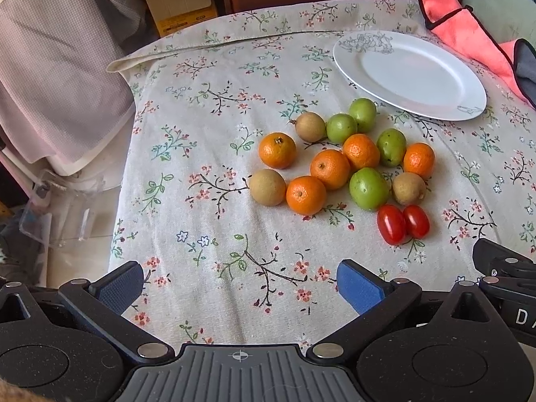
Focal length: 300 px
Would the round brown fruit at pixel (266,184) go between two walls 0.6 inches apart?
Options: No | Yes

No

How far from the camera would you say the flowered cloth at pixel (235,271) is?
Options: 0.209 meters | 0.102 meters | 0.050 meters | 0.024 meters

0.209 meters

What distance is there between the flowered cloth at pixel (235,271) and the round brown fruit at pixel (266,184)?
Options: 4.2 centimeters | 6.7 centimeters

6.7 centimeters

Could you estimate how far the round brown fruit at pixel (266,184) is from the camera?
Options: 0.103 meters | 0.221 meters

0.221 meters

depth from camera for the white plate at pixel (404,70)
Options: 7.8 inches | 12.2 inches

12.2 inches

